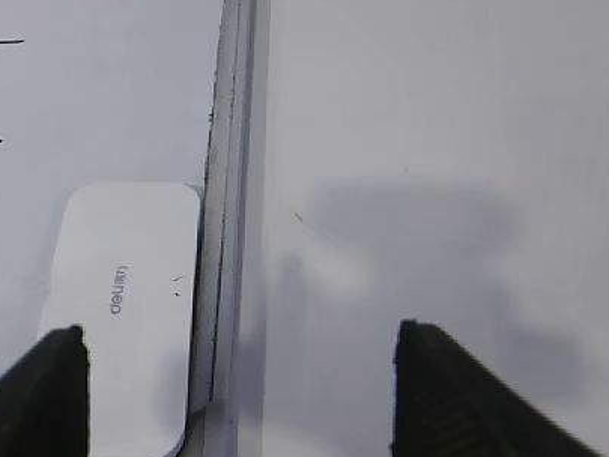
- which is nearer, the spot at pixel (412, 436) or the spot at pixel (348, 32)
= spot at pixel (412, 436)
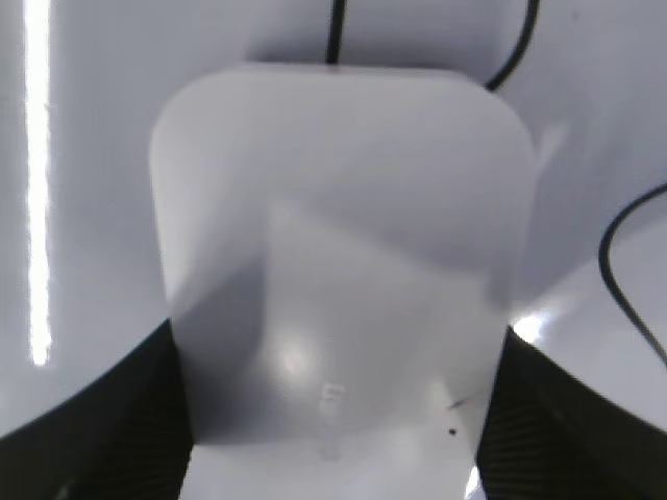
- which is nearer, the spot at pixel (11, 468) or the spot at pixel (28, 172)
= spot at pixel (11, 468)
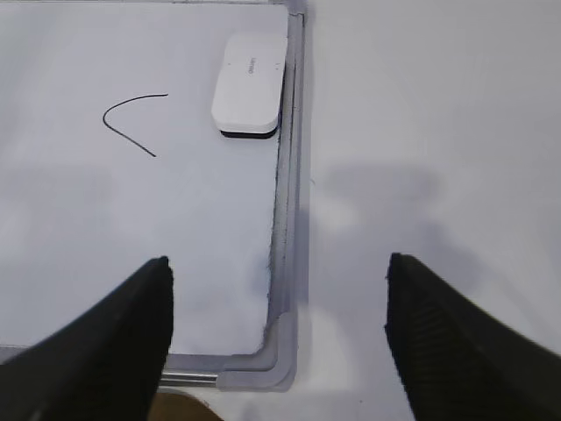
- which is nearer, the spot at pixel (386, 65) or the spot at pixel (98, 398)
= spot at pixel (98, 398)
